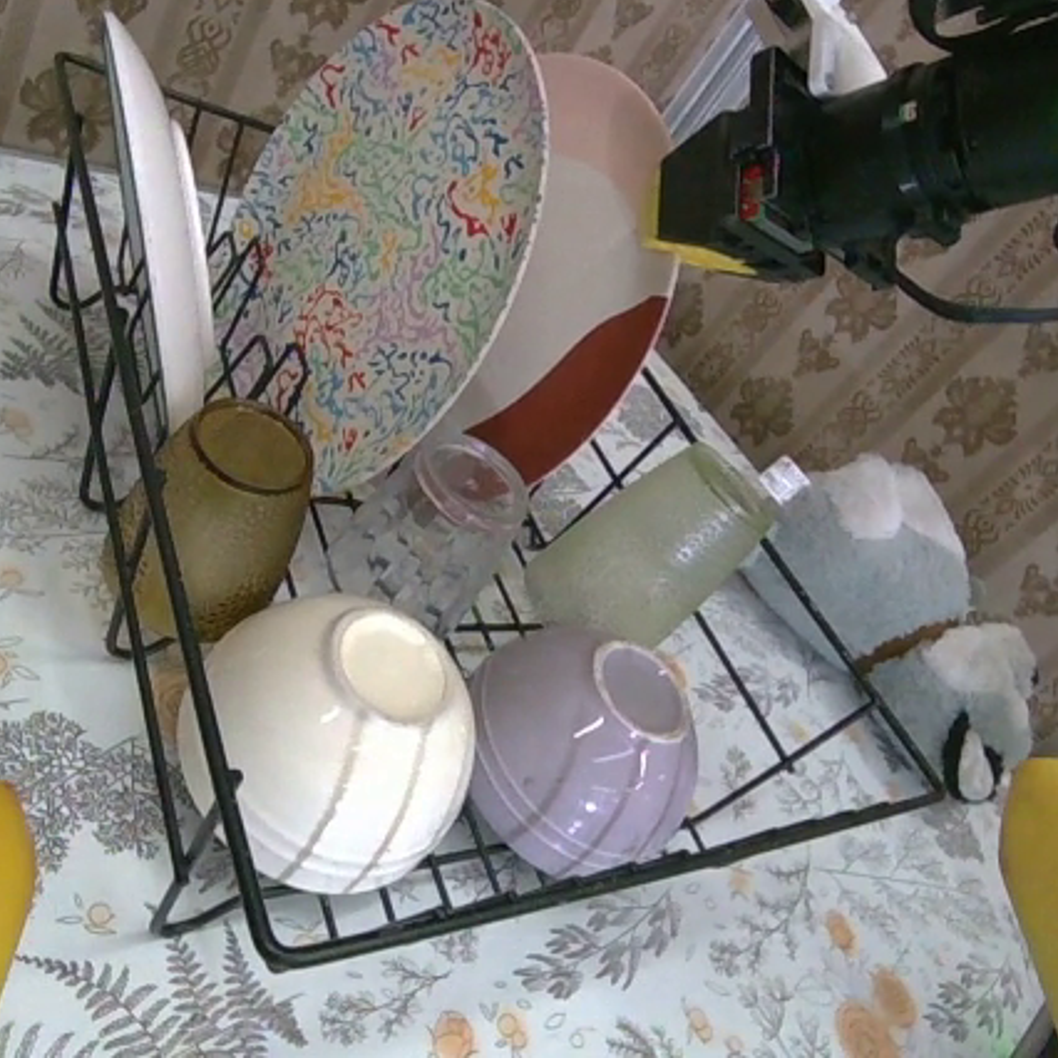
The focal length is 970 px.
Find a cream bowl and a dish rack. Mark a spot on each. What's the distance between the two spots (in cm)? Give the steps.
Cream bowl: pixel (341, 699), depth ≈ 32.7 cm
Dish rack: pixel (120, 331), depth ≈ 35.5 cm
Offset in the image plane ≈ 15.4 cm
Depth offset = 35.5 - 32.7 = 2.8 cm
Distance = sqrt(offset in the image plane^2 + depth offset^2) = sqrt(15.4^2 + 2.8^2) = 15.7 cm
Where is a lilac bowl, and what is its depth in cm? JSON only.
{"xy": [584, 778], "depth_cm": 38.3}
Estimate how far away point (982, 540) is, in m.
0.800
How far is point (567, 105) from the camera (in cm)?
46.6
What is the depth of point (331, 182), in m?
0.510
